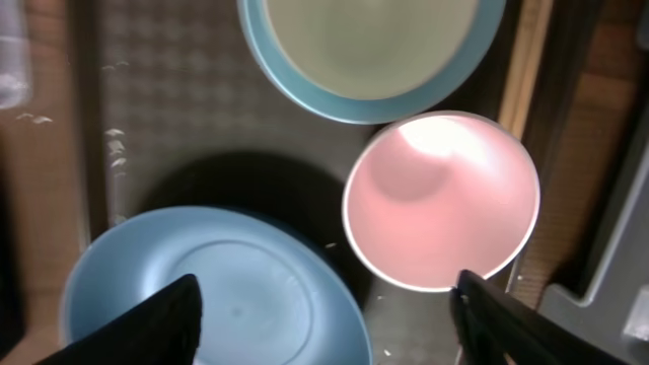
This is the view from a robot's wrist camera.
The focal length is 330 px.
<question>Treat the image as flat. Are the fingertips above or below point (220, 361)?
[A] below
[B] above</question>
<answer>[B] above</answer>
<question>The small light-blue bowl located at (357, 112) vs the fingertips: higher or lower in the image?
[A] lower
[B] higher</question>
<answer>[B] higher</answer>
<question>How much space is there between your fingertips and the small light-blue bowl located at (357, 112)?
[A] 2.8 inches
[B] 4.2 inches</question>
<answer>[B] 4.2 inches</answer>
